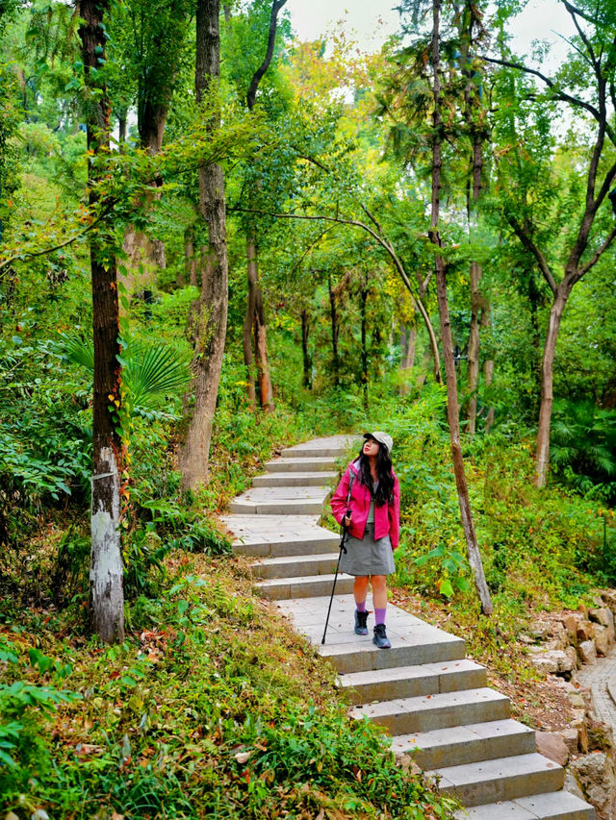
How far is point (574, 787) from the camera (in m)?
5.496
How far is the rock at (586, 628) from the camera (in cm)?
885.9
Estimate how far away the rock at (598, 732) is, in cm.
660.2
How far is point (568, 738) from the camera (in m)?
6.055
